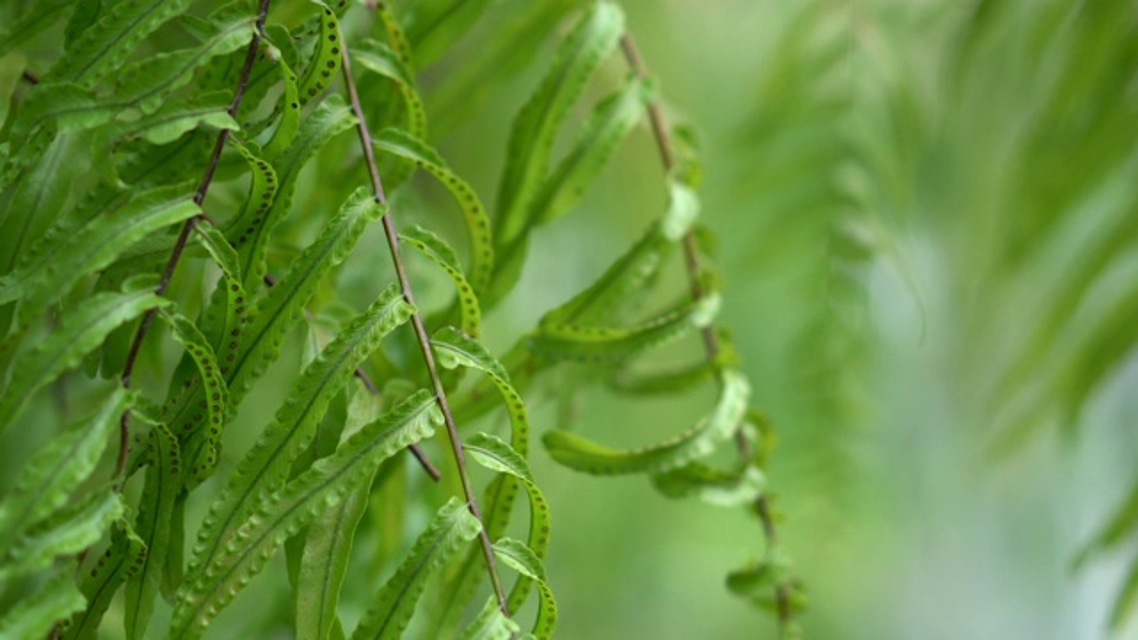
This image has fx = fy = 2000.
So which is further, the curved leaflet at pixel (294, 425) or the green plant stem at pixel (696, 294)?
=> The green plant stem
how far away is the surface at (1131, 324) from the camera in this shot
Measure in mm.
=> 583 mm
what depth is the surface at (205, 107) at
Measure in mm.
=> 368 mm
